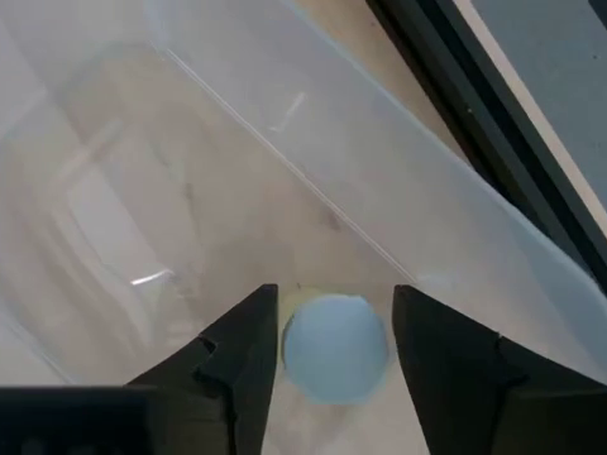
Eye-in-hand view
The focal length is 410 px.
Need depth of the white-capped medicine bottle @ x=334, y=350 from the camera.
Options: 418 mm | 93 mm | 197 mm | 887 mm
93 mm

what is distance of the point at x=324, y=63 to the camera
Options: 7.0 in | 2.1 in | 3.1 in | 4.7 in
7.0 in

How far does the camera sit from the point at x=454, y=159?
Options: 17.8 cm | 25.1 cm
17.8 cm

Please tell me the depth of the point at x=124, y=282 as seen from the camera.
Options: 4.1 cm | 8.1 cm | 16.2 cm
16.2 cm

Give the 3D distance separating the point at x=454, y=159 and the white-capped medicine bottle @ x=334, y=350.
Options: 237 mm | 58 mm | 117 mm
117 mm

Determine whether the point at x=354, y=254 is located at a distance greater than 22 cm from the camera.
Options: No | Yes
No

